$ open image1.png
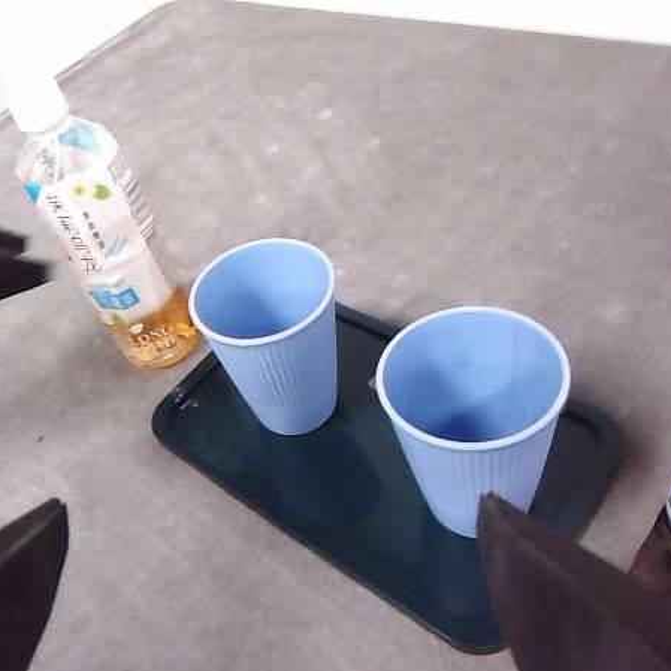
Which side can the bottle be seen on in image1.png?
Left
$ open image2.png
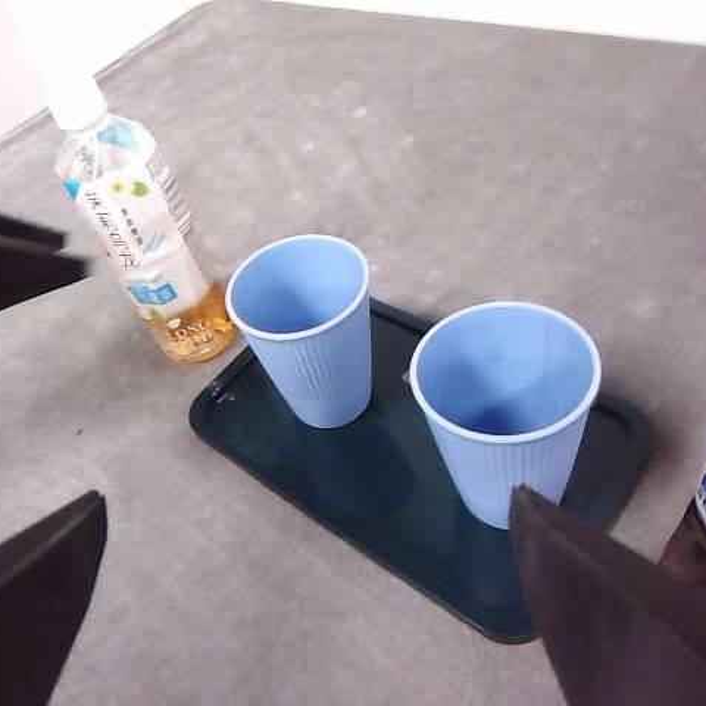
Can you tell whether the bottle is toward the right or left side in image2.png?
Left
